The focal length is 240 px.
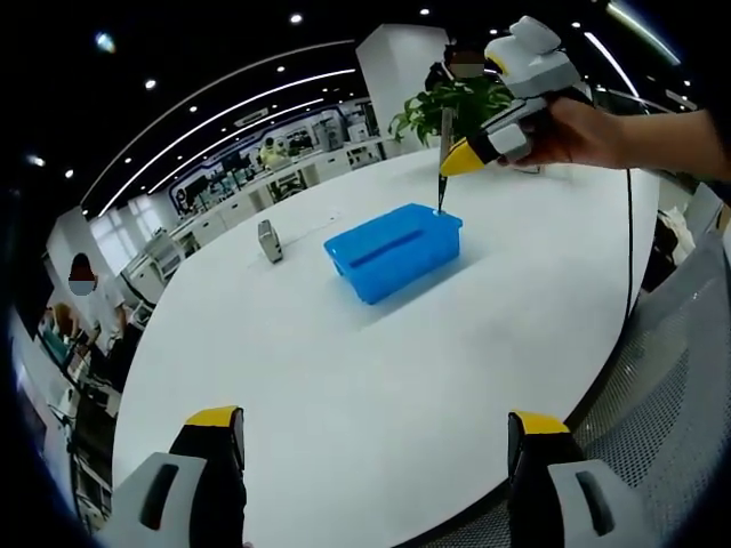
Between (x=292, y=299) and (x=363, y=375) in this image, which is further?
(x=292, y=299)

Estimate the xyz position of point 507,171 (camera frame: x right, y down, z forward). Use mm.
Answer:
(391, -382, 594)

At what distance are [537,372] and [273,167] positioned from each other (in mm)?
4959

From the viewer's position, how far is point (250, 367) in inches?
10.49

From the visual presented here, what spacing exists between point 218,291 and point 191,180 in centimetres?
567.8

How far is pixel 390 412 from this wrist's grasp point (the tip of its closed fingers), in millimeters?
84

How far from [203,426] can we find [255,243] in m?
0.650

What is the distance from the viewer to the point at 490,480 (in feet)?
0.403

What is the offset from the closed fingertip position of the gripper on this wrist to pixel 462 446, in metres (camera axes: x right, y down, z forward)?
(0.059, 0.057, 0.035)

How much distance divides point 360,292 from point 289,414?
0.519 feet

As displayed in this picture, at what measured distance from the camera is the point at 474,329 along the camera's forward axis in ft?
0.756

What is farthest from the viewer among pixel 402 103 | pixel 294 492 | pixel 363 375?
pixel 402 103

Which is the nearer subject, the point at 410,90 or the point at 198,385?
the point at 198,385

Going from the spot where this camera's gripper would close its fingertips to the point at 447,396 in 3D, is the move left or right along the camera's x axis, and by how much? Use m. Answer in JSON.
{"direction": "right", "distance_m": 0.053}

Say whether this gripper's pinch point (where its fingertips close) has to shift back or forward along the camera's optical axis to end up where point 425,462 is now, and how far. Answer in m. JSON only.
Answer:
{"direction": "forward", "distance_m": 0.033}

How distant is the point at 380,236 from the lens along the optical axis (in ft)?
1.236

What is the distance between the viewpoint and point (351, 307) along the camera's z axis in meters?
0.303

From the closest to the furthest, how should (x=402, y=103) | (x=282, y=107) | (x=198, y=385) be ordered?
(x=198, y=385) → (x=402, y=103) → (x=282, y=107)

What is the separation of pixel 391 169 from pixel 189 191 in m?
5.391

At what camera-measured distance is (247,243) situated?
0.643 metres

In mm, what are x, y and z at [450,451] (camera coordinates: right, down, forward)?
(53, 118, 150)

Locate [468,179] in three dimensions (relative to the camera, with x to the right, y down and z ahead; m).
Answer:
(0.245, -0.322, 0.579)

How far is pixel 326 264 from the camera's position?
40.4 cm

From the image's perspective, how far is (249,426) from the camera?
20.1cm

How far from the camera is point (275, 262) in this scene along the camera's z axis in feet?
1.546

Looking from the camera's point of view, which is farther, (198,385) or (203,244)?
(203,244)

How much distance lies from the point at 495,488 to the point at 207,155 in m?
6.188
